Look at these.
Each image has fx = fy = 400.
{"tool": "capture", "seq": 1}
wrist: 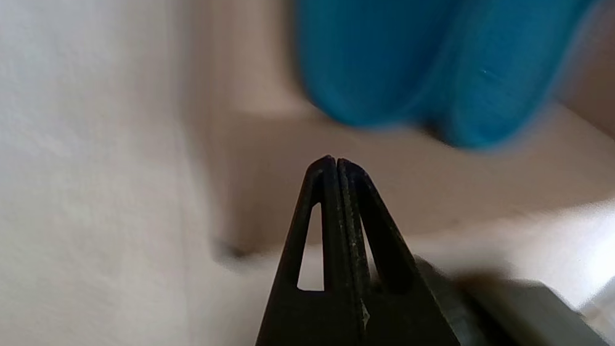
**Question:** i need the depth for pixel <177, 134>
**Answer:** 263 millimetres

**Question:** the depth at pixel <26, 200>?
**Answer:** 265 millimetres

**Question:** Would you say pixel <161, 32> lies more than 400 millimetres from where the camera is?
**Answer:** No

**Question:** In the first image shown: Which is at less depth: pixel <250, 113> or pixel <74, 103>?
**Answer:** Pixel <74, 103>

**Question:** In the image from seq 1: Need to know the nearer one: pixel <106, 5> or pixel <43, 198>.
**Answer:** Pixel <106, 5>

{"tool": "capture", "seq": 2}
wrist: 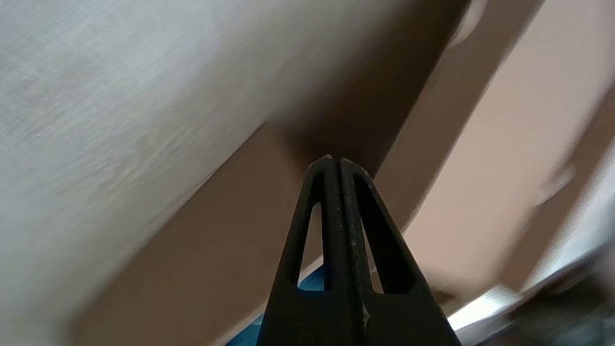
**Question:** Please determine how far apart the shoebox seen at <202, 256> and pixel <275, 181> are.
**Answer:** 87 millimetres

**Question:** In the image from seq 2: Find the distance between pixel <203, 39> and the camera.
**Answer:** 251 millimetres

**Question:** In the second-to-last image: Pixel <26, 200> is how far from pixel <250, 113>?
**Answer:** 163 millimetres

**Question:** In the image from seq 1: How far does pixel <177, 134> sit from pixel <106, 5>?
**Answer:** 86 millimetres

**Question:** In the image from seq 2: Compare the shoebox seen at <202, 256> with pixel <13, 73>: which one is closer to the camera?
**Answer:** Pixel <13, 73>

